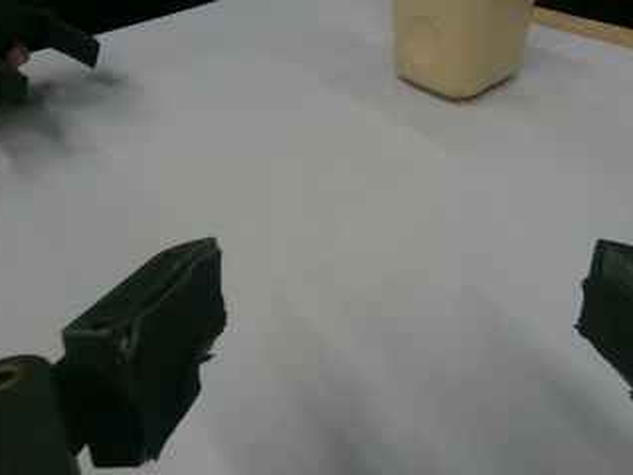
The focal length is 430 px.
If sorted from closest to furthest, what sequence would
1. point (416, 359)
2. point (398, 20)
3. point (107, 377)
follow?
point (107, 377), point (416, 359), point (398, 20)

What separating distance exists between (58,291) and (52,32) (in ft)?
0.819

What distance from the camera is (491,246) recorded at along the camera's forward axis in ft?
0.696

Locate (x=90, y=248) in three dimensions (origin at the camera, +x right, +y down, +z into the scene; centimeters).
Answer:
(-12.6, 0.6, 25.4)

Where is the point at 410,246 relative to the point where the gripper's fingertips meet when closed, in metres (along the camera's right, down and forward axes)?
(0.029, -0.002, 0.109)

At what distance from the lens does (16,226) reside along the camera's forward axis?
277 mm

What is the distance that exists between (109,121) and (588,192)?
1.141 feet

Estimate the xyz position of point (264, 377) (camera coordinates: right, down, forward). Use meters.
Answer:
(-0.021, 0.058, 0.181)

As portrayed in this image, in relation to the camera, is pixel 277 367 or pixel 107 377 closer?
pixel 107 377

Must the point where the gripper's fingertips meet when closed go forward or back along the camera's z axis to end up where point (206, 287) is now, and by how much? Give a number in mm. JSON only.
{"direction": "back", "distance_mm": 28}

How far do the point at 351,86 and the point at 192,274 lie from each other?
308 mm

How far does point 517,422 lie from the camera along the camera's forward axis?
15.2cm

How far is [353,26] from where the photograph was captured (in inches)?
17.48

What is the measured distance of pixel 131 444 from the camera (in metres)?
0.067

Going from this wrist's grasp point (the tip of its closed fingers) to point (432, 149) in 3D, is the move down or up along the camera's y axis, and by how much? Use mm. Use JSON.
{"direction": "up", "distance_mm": 64}

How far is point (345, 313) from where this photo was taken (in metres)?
0.198

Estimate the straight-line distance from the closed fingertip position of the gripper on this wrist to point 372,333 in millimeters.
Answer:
85

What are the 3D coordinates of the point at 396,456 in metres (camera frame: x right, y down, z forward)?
(0.029, 0.078, 0.151)

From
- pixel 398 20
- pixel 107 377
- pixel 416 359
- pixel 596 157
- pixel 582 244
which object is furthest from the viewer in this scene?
pixel 398 20

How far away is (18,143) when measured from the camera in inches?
13.78

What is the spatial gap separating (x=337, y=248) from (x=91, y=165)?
19.7 cm

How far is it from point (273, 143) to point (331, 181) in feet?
0.208

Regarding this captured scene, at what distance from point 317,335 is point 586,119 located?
0.787 feet

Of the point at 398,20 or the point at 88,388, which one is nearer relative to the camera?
the point at 88,388

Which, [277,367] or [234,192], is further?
[234,192]

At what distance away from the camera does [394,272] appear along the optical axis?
21.0 centimetres

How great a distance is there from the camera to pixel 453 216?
0.758 ft
